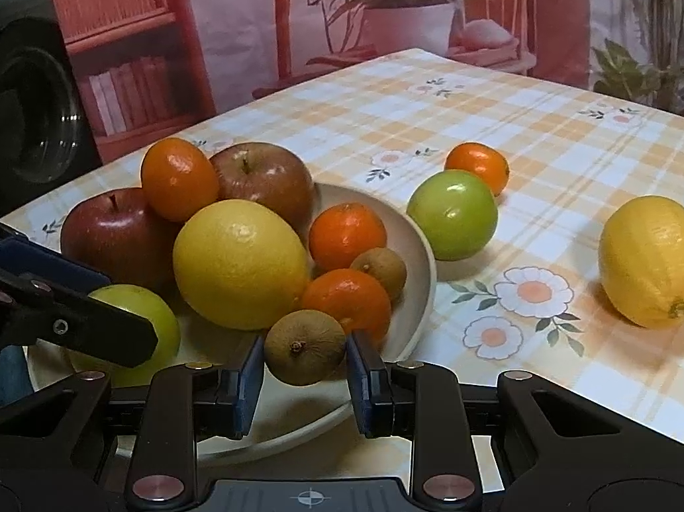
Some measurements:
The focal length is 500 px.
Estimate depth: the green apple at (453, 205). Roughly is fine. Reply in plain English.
Somewhere near 234 mm.
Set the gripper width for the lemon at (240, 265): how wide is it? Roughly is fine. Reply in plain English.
58 mm
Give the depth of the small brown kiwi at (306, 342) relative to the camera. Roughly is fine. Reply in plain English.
The small brown kiwi at (306, 342) sits about 139 mm away.
